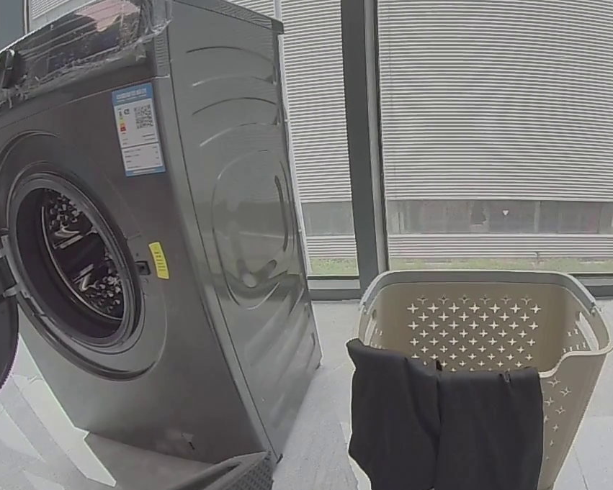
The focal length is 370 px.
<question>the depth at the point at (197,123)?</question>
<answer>~53.0 cm</answer>
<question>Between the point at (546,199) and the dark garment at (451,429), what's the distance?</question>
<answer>~94.6 cm</answer>
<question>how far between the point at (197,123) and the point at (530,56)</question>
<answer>~96.1 cm</answer>
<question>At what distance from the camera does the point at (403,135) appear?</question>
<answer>~112.6 cm</answer>
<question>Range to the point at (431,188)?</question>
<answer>~116.1 cm</answer>
